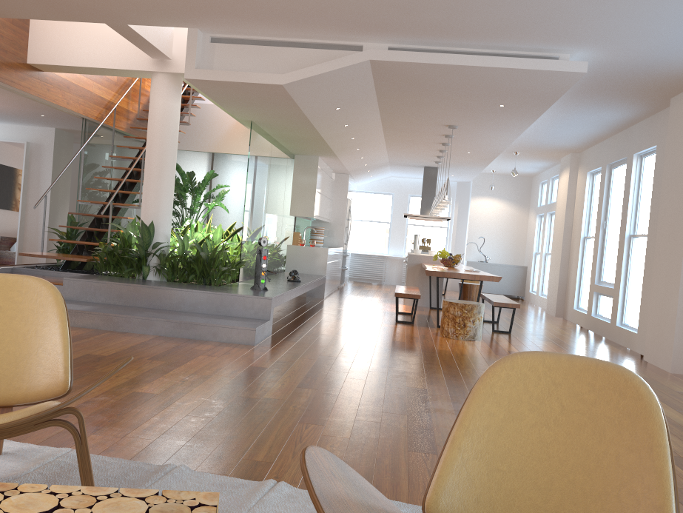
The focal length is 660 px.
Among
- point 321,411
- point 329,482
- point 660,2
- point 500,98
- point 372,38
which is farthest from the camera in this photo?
point 500,98

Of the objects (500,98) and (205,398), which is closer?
(205,398)

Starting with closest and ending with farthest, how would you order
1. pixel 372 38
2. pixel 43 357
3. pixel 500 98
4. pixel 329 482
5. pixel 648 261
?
pixel 329 482
pixel 43 357
pixel 372 38
pixel 500 98
pixel 648 261

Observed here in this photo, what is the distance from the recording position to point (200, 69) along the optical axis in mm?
5749

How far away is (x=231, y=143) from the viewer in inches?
443

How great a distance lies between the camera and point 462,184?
600 inches

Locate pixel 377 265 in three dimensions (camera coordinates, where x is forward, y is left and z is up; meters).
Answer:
(15.46, -0.85, -0.21)

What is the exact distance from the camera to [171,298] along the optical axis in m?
6.34

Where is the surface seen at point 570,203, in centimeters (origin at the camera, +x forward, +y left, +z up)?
(1079, -376, 86)

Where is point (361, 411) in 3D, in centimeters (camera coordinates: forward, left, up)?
(378, -12, -90)

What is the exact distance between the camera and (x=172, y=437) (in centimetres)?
303

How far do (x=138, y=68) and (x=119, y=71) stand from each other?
272mm

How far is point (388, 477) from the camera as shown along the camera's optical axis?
9.06 ft

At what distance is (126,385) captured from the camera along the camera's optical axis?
392 cm

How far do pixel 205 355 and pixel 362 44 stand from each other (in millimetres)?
2970

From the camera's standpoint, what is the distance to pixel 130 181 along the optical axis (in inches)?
338

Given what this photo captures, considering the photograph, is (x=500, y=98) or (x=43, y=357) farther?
(x=500, y=98)

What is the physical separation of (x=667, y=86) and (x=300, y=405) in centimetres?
487

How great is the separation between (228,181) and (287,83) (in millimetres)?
5868

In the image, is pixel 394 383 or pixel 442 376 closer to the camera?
pixel 394 383

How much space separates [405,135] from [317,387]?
18.9 feet

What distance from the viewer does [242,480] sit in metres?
2.58

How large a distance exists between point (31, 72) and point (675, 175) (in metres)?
6.81
